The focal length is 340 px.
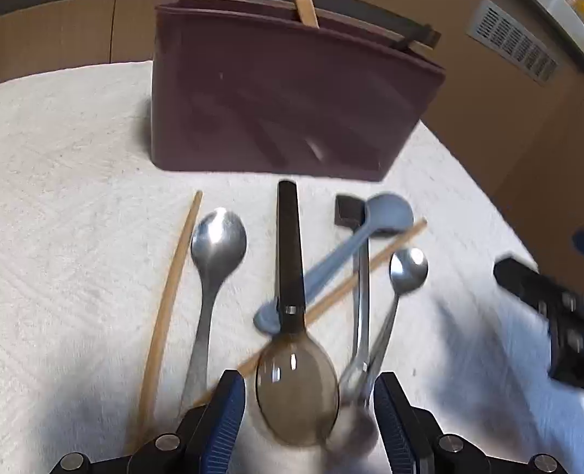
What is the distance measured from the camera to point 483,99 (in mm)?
524

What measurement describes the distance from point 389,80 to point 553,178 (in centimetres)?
69.0

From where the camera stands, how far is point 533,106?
557mm

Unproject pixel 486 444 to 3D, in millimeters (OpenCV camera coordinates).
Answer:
(102, 105, 128)

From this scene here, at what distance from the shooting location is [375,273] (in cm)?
19.0

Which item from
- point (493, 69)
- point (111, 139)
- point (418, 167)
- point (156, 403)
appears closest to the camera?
point (156, 403)

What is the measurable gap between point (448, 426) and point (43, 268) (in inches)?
8.55

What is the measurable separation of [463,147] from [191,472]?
2.343ft

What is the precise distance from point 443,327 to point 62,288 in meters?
0.204

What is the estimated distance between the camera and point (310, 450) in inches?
4.43

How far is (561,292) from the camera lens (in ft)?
0.362

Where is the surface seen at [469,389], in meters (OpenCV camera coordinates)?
(0.097, 0.080, 0.150)

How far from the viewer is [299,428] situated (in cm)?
11.5

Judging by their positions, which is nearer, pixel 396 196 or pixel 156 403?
pixel 156 403

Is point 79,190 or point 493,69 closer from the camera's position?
point 79,190

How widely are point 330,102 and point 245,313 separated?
134 millimetres

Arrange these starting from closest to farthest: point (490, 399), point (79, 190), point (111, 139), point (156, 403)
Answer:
point (156, 403), point (490, 399), point (79, 190), point (111, 139)

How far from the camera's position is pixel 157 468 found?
0.181ft

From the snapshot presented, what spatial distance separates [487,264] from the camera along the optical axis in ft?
0.762

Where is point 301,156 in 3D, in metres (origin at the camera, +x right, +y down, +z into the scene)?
(0.006, -0.055, 0.223)

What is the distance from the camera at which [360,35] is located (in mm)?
231

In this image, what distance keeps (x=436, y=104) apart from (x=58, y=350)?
0.606 metres

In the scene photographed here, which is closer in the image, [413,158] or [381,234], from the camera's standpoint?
[381,234]
